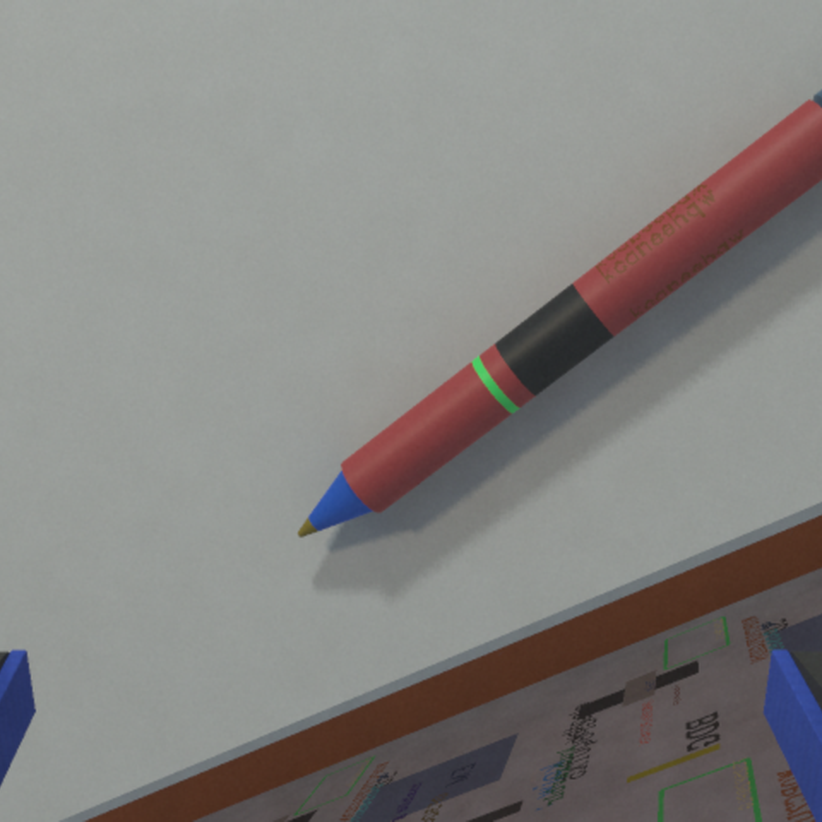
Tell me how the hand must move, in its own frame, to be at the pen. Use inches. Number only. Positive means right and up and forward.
[+1.2, +1.2, +1.9]
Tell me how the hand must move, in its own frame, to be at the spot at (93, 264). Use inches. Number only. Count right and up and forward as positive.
[-2.0, +1.0, +3.1]
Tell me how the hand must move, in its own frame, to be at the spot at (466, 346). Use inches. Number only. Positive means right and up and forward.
[+0.4, +0.7, +2.4]
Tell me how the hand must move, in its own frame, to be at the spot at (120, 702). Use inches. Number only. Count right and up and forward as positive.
[-1.8, -1.7, +2.2]
